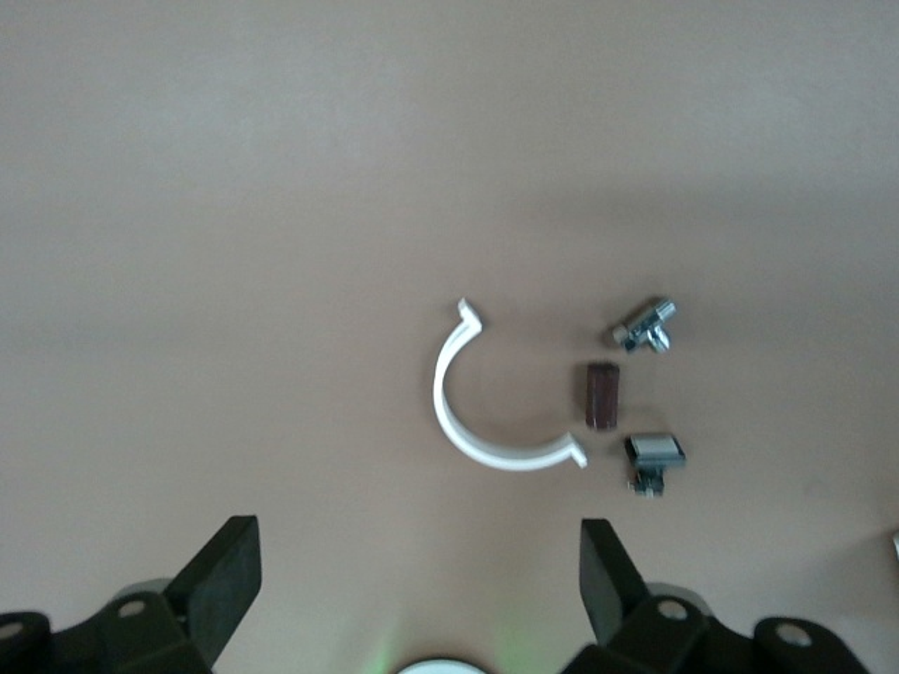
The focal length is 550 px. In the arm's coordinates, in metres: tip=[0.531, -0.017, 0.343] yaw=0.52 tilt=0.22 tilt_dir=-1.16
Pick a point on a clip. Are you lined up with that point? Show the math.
Clip: pixel (461, 438)
Where the gripper would land: (451, 295)
Gap right in the picture ≈ 0.007 m
Gap up in the picture ≈ -0.138 m
Picture right, in the arm's axes = (cos(yaw), sin(yaw)) = (cos(0.52), sin(0.52)) = (0.868, 0.497)
Picture up, in the arm's axes = (-sin(yaw), cos(yaw)) = (-0.497, 0.868)
Move = gap right * picture right + gap up * picture up = 0.007 * (0.868, 0.497) + (-0.138) * (-0.497, 0.868) = (0.075, -0.116) m
Target = tip + move = (0.531, -0.017) + (0.075, -0.116) = (0.606, -0.133) m
Length of the move = sqrt(0.075^2 + (-0.116)^2) = 0.138 m
Lined up (within 0.02 m)? 0.138 >= 0.02, so no
